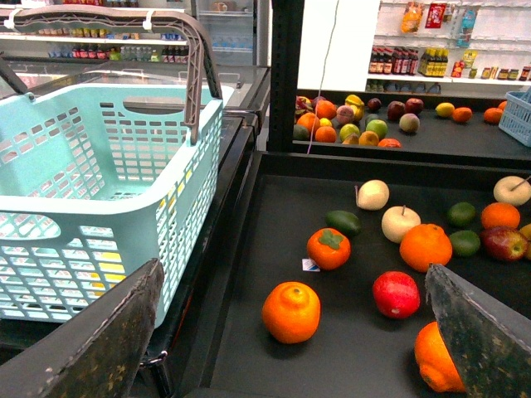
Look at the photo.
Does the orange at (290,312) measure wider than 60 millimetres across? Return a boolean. True
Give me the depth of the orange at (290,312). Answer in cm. Roughly 48.3 centimetres.
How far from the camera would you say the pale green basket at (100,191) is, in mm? Roughly 595 millimetres.
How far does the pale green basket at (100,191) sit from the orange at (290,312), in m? Roughly 0.397 metres.
